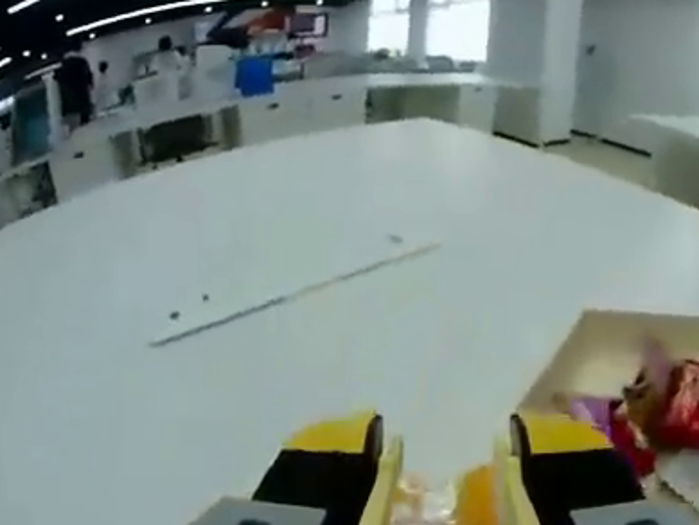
How much distance separates the camera from the point at (538, 20) in meters?
Answer:
3.05 m
At what distance from the camera does the point at (241, 243) appear in meters?
Answer:
0.42 m
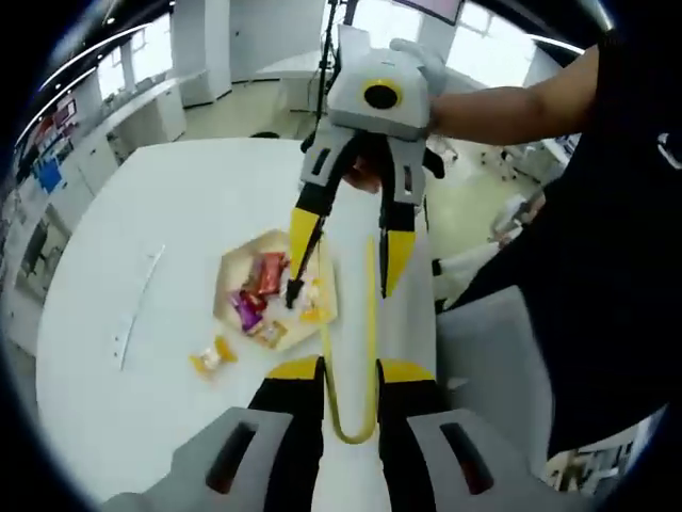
How much distance separates the camera from the point at (252, 78) in meters?
Answer:
3.13 m
At what distance from the camera does the point at (290, 112) appear in meters?
Answer:
2.38 m
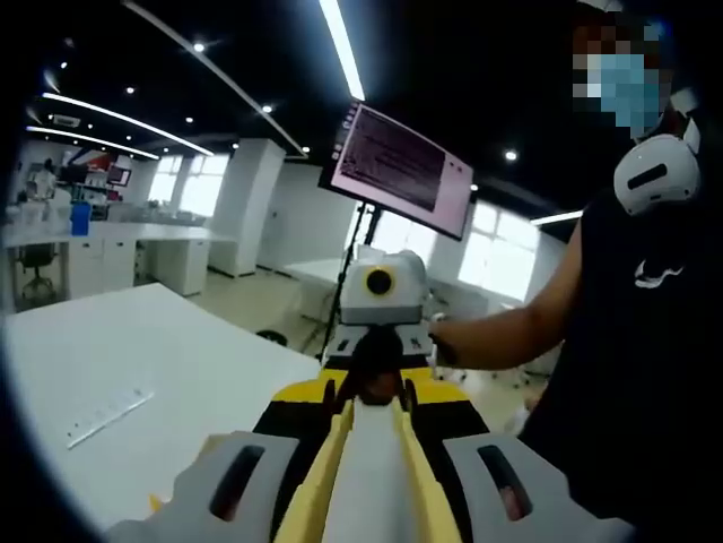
How much distance separates the camera from the point at (225, 221) in meters?
Answer:
3.70 m
At what distance from the camera does the point at (388, 239) appear in meters?
Answer:
4.61 m
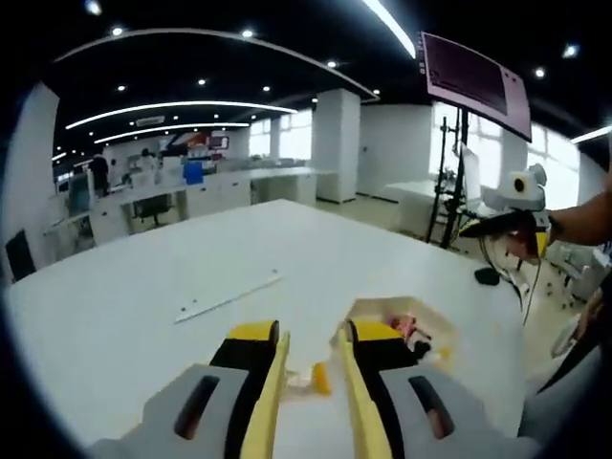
How much distance separates the camera from the point at (423, 233) in meters?
Answer:
2.42 m
At what distance from the camera does the point at (392, 247) appear in meters?
Answer:
0.62 m
